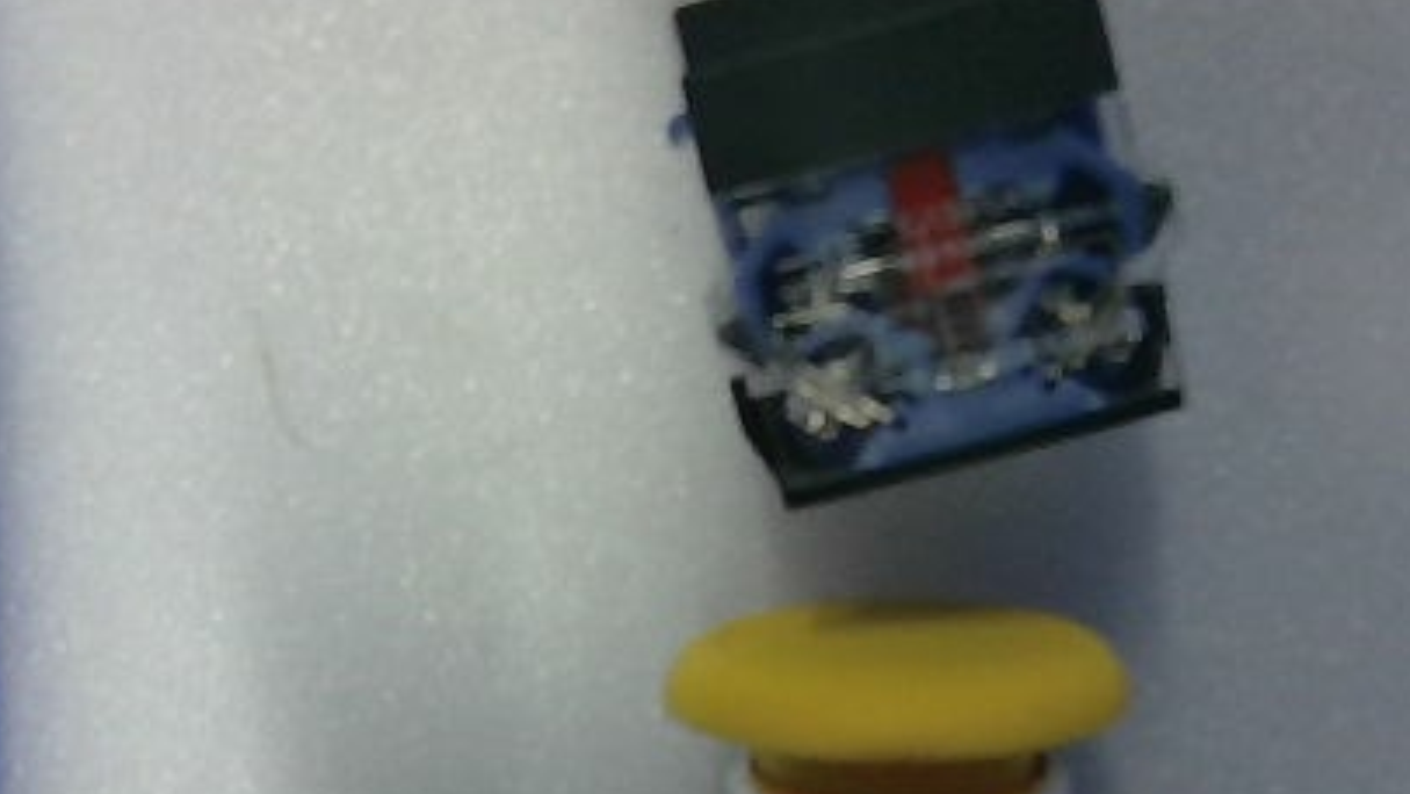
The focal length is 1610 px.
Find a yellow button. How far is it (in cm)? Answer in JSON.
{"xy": [851, 680], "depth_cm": 13.2}
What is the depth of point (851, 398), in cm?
13.0
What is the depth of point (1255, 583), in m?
0.152
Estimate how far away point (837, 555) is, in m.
0.155
